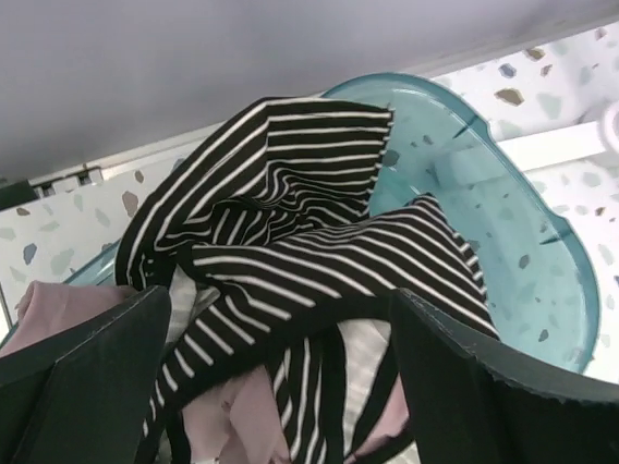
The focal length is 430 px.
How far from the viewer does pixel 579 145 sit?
1.231 ft

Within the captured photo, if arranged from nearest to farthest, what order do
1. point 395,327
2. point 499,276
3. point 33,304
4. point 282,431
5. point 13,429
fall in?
point 13,429 < point 395,327 < point 282,431 < point 33,304 < point 499,276

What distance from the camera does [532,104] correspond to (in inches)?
15.63

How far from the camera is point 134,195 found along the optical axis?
1.104ft

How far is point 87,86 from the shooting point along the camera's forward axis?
0.900 ft

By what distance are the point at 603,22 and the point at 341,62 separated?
28.0 cm

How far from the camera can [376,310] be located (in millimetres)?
209

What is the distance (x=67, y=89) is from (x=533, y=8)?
40.8 cm

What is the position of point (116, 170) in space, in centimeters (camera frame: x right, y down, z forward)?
(-16.3, -5.2, 35.3)

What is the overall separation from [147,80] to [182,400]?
21.5cm

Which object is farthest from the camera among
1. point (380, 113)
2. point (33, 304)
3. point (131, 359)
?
point (380, 113)

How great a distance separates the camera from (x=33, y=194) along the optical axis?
0.334 meters

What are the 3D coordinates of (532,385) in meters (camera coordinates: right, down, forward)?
(0.036, 0.025, 0.070)

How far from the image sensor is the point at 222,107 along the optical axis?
369mm

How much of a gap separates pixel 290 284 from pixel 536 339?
0.274 m

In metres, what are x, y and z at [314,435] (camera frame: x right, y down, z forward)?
(0.002, 0.091, 0.189)

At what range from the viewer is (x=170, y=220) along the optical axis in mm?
229

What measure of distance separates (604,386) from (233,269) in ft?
0.526

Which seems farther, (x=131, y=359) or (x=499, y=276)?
(x=499, y=276)

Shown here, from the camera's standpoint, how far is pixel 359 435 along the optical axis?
210 millimetres

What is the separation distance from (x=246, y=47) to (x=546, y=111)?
0.937 ft

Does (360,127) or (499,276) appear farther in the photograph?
(499,276)

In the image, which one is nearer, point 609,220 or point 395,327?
point 395,327
